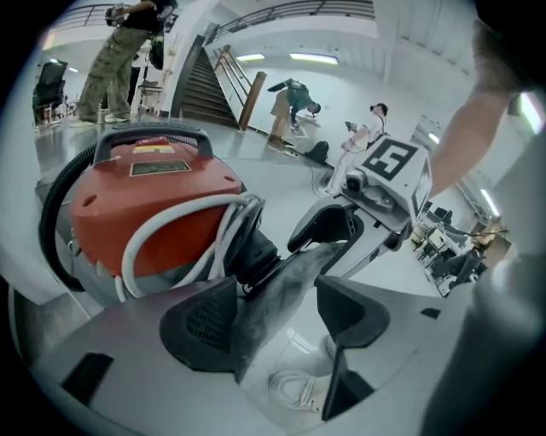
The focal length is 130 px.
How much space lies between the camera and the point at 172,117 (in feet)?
4.17

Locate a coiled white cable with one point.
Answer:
[228,230]

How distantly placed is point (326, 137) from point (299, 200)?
7.738ft

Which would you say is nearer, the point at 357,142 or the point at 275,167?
the point at 275,167

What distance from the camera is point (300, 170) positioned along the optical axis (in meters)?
1.31

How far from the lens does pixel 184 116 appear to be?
1469mm

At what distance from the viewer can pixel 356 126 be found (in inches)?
60.29

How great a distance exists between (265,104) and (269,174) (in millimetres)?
3834

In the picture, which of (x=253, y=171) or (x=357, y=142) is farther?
(x=357, y=142)

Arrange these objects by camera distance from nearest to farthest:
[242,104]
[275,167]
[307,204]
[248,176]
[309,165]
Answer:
[248,176]
[275,167]
[307,204]
[309,165]
[242,104]

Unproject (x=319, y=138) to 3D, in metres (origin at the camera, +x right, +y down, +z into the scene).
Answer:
(1.043, -1.859, 2.668)

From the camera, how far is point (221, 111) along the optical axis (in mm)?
2074

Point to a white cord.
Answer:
[160, 220]

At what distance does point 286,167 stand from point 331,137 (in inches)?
91.65

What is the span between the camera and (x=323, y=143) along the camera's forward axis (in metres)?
2.48

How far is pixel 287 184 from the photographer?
48.29 inches

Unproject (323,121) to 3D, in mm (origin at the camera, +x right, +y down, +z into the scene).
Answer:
(1131, -2237, 2486)

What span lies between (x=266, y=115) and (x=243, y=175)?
12.505 feet

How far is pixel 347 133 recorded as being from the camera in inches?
90.73
